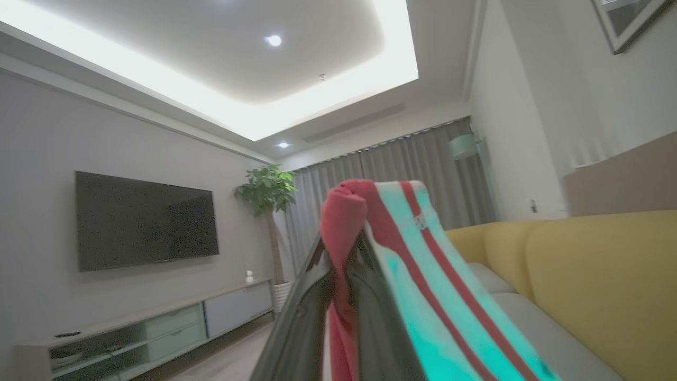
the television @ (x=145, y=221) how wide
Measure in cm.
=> 72 cm
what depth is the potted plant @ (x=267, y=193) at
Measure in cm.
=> 343 cm
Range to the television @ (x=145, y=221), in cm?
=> 216 cm
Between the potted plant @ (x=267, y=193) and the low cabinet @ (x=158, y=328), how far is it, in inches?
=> 77 in
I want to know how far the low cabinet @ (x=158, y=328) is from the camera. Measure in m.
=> 1.81 m
